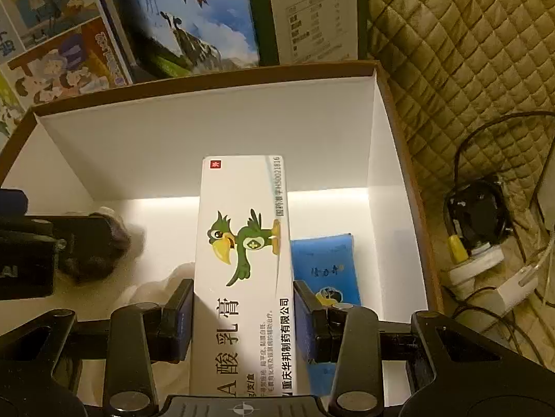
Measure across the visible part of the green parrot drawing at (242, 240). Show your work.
True size ≈ 2.6 cm
Edges: (215, 252), (280, 226)
Size in the image = √((280 − 215)² + (252 − 226)²) = 70 px
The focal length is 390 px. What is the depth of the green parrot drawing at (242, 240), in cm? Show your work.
Distance from the camera = focal length × true size / size in the image = 390 × 2.6 / 70 = 14.5 cm
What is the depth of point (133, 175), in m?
0.310
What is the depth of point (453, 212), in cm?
57.1
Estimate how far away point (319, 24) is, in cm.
27.6
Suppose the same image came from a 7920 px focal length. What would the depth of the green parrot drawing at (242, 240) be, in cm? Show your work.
Distance from the camera = focal length × true size / size in the image = 7920 × 2.6 / 70 = 294.2 cm
